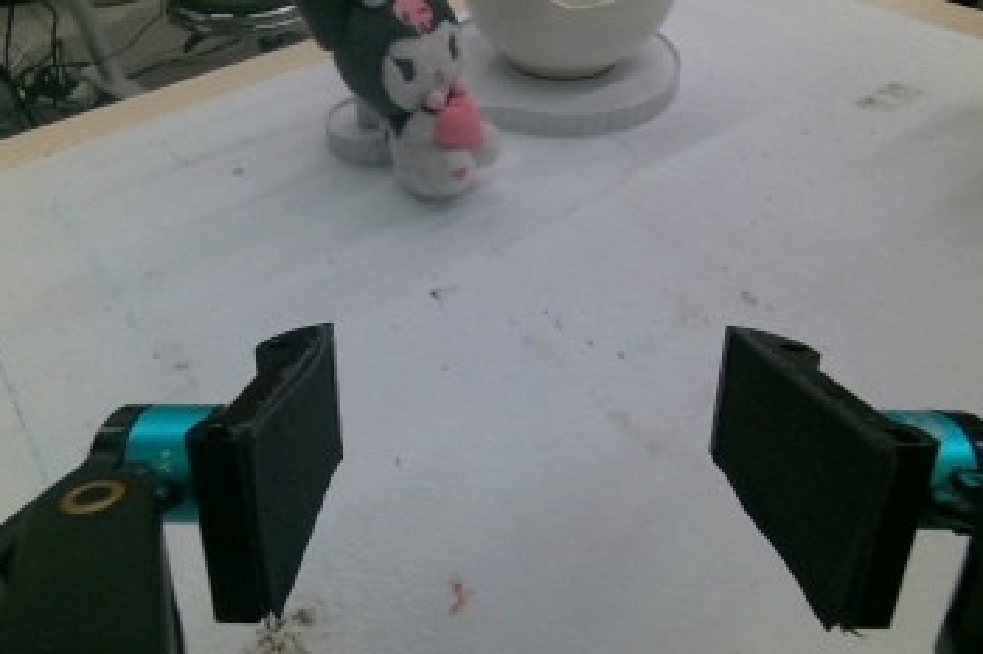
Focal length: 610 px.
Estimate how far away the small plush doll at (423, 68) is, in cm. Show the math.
True size ≈ 5.1 cm
Endpoints: (367, 103), (458, 48)
Apparent size = √((458 − 367)² + (103 − 48)²) = 106 px
Depth = focal length × true size ÷ apparent size = 610 × 5.1 ÷ 106 = 29.3 cm
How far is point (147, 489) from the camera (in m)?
0.067
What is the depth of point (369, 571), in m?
0.198
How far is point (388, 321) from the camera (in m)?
0.272
